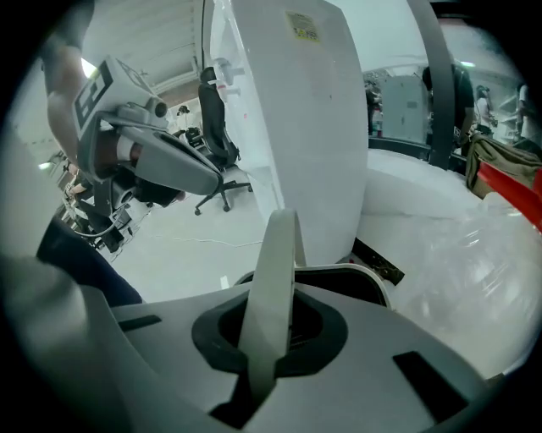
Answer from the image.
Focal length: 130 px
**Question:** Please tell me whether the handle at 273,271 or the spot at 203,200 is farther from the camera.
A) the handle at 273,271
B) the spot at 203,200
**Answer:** B

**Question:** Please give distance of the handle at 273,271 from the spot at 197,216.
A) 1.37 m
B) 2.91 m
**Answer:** A

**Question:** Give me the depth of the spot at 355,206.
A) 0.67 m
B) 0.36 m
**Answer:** B

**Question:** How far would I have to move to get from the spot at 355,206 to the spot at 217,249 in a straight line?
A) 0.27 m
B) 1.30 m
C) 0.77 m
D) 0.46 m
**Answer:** C

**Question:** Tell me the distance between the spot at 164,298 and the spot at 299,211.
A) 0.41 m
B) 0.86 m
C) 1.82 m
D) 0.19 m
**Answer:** B

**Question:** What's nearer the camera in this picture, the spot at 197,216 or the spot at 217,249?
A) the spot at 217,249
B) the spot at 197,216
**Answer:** A

